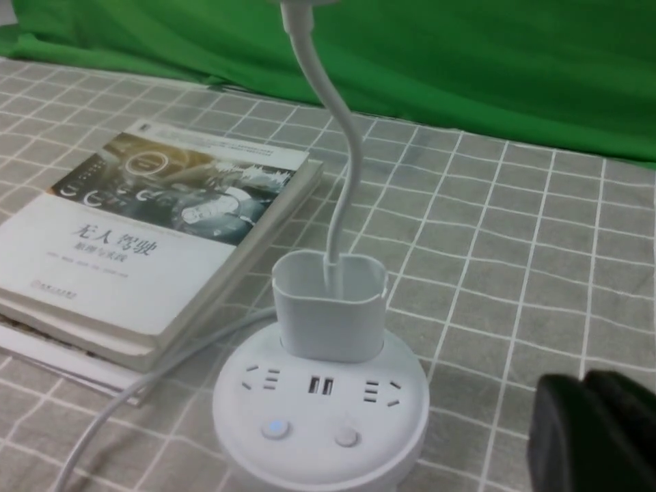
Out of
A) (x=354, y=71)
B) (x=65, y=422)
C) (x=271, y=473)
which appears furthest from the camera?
(x=354, y=71)

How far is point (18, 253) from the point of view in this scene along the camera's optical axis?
1.540ft

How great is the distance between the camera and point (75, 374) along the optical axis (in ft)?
1.402

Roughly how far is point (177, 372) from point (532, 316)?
26.3 centimetres

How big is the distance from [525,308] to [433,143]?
246mm

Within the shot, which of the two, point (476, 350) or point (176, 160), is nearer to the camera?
point (476, 350)

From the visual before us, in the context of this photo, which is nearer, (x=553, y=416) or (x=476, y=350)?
(x=553, y=416)

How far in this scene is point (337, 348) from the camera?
0.387m

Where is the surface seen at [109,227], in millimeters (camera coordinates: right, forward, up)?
(-170, 493, 15)

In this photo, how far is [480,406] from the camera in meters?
0.404

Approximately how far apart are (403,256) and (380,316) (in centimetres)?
14.8

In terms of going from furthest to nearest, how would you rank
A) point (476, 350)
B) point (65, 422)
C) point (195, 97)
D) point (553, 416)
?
point (195, 97), point (476, 350), point (65, 422), point (553, 416)

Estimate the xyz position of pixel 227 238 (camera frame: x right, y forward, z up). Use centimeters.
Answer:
(-7.7, 48.2, 0.6)

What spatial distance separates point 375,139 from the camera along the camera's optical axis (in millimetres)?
661

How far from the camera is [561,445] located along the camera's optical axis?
0.086m

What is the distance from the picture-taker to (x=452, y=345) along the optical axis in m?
0.444

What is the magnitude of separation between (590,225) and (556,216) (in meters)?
0.029

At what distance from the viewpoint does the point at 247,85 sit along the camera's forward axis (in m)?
0.745

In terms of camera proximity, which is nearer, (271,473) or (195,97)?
(271,473)

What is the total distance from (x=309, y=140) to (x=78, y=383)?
1.152 ft

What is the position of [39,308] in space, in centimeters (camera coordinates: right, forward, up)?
(-19.8, 43.7, -4.3)

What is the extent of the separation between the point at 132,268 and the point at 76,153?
25.8 centimetres

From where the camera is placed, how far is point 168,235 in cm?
48.4
